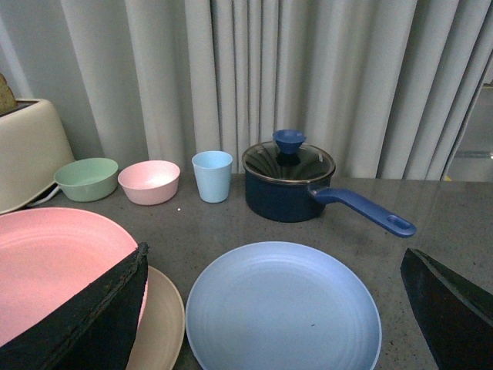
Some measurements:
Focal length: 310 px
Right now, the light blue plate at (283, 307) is three hundred eleven millimetres from the gripper tips.
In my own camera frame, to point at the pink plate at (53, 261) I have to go down.
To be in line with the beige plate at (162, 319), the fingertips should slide one hundred five millimetres to the left.
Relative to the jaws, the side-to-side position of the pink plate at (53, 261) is two hundred thirty-nine millimetres to the left.
